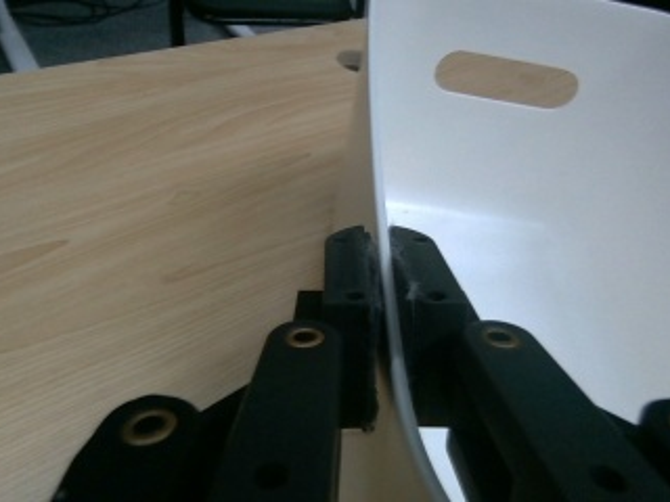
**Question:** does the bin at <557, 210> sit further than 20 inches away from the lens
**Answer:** no

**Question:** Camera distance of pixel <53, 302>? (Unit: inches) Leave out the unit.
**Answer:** 9.2

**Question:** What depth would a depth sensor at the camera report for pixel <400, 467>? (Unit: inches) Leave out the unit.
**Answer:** 2.9

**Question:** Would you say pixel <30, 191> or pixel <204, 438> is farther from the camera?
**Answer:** pixel <30, 191>

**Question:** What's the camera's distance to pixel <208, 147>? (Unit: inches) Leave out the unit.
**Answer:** 13.2

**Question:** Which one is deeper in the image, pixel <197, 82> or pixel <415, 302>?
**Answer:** pixel <197, 82>

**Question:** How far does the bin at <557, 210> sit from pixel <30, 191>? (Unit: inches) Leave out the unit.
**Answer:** 13.3

